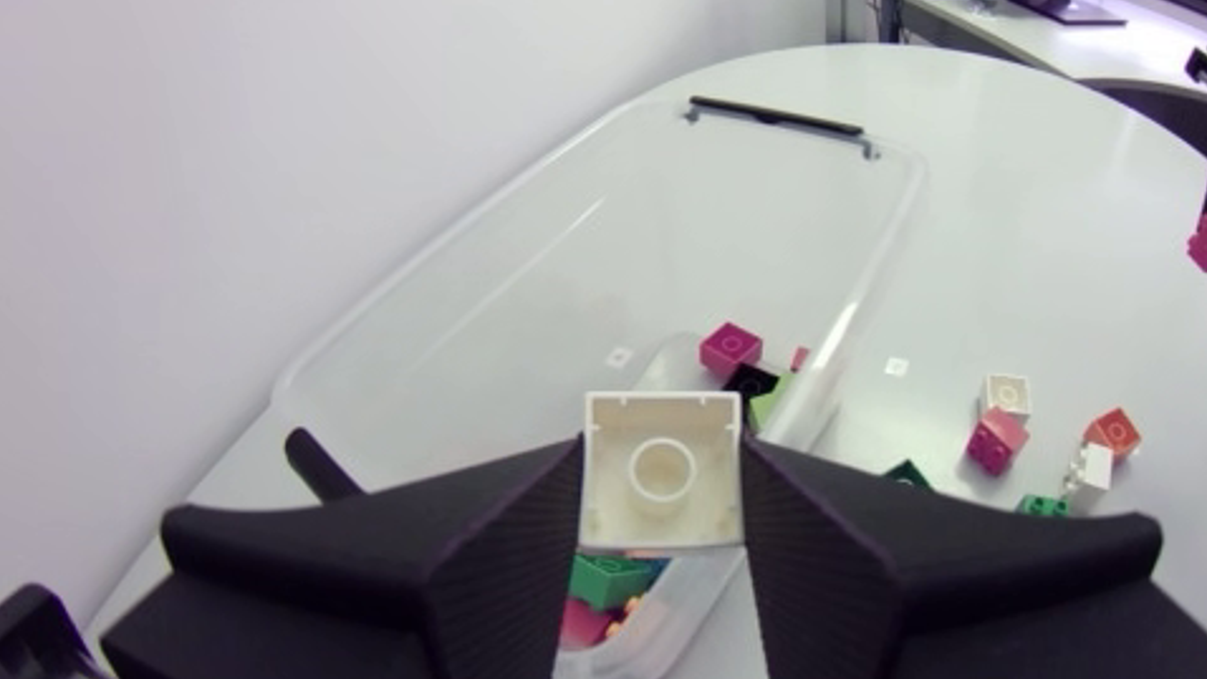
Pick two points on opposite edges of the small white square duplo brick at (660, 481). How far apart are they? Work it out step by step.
True size ≈ 3.4 cm
Opposite edges: (660, 392), (660, 554)
Apparent size = 554 − 392 = 162 px
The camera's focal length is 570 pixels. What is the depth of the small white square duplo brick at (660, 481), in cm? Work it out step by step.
Distance from the camera = focal length × true size / apparent size = 570 × 3.4 / 162 = 12.0 cm
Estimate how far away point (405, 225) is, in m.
0.544
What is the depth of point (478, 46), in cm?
55.1
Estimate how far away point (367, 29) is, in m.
0.434
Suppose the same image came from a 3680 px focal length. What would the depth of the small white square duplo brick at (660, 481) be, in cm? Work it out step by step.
Distance from the camera = focal length × true size / apparent size = 3680 × 3.4 / 162 = 77.2 cm
